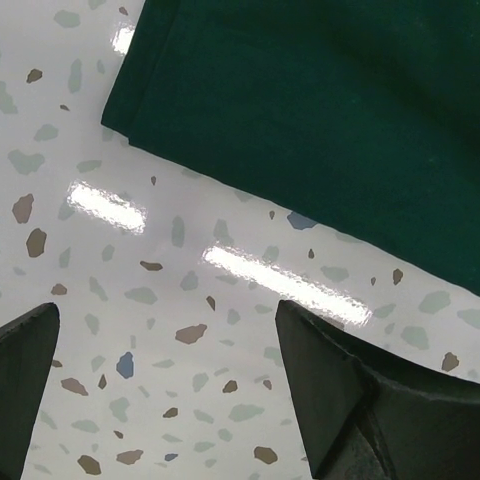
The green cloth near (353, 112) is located 5.7 inches from the end effector's fingertips.
